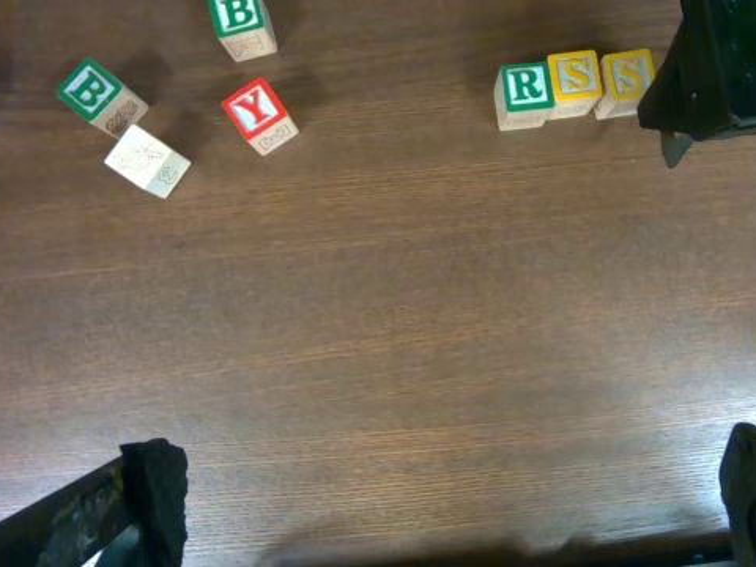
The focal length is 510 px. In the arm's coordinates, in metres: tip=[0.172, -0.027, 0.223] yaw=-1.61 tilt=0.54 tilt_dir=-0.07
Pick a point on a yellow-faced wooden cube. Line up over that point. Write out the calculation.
Yellow-faced wooden cube: pixel (575, 79)
Spot straight below the gripper: (431, 366)
Offset right in the picture ≈ 0.087 m
Offset up in the picture ≈ 0.178 m
Picture right, in the arm's axes = (cos(yaw), sin(yaw)) = (cos(-1.61), sin(-1.61)) = (-0.039, -0.999)
Picture up, in the arm's axes = (-sin(yaw), cos(yaw)) = (0.999, -0.039)
Move = offset right · picture right + offset up · picture up = 0.087 · (-0.039, -0.999) + 0.178 · (0.999, -0.039) = (0.174, -0.094) m
New position = tip + move = (0.172, -0.027) + (0.174, -0.094) = (0.346, -0.121) m
Distance to move = √(0.174² + (-0.094)²) = 0.198 m
Lined up before the move (within 0.02 m)? 0.198 ≥ 0.02, so no
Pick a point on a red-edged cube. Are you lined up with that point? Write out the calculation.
Red-edged cube: pixel (254, 107)
Spot straight below the gripper: (431, 366)
Offset right in the picture ≈ -0.108 m
Offset up in the picture ≈ 0.156 m
Picture right, in the arm's axes = (cos(yaw), sin(yaw)) = (cos(-1.61), sin(-1.61)) = (-0.039, -0.999)
Picture up, in the arm's axes = (-sin(yaw), cos(yaw)) = (0.999, -0.039)
Move = offset right · picture right + offset up · picture up = -0.108 · (-0.039, -0.999) + 0.156 · (0.999, -0.039) = (0.160, 0.102) m
New position = tip + move = (0.172, -0.027) + (0.160, 0.102) = (0.332, 0.075) m
Distance to move = √(0.160² + 0.102²) = 0.190 m
Lined up (within 0.02 m)? 0.190 ≥ 0.02, so no
